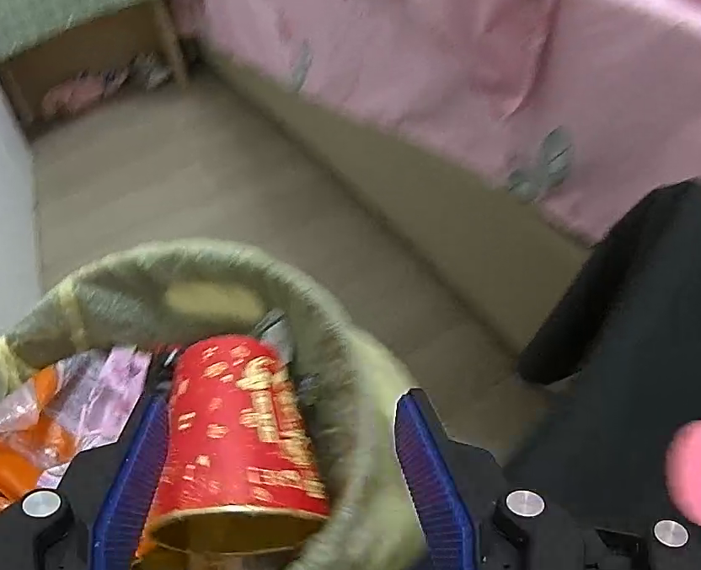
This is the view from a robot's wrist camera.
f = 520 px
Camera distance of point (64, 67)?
1552 mm
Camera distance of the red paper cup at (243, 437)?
191 mm
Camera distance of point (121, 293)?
281 mm
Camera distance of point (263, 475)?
181 mm
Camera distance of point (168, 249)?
280 mm
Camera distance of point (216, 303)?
292 mm
